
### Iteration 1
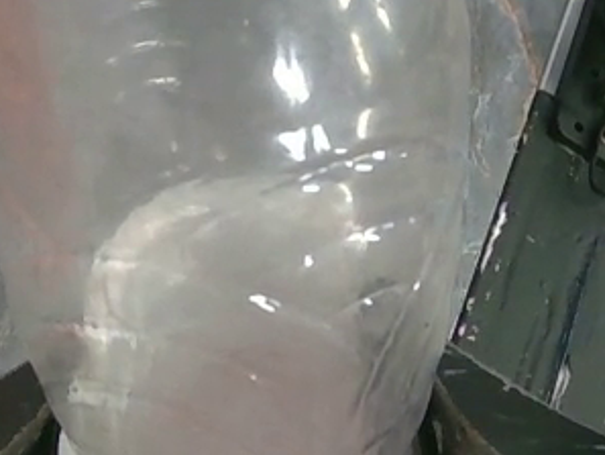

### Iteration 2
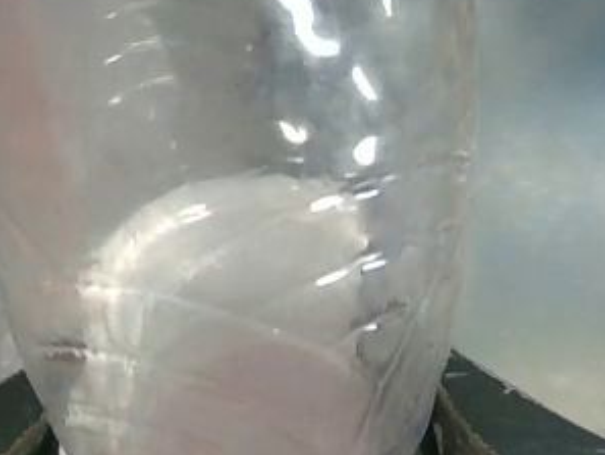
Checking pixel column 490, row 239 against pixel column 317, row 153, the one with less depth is pixel column 317, row 153.
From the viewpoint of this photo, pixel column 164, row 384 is 6.8 cm away.
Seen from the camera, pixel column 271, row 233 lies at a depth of 6.9 cm.
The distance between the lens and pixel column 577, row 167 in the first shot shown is 46.6 cm.
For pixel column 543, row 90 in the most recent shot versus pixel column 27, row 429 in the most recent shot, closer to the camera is pixel column 27, row 429 in the most recent shot.
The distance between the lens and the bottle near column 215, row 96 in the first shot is 7.2 cm.
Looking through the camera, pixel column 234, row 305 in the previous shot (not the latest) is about 6.9 cm away.
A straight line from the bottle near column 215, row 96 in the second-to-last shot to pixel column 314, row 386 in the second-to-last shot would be 2.7 cm long.
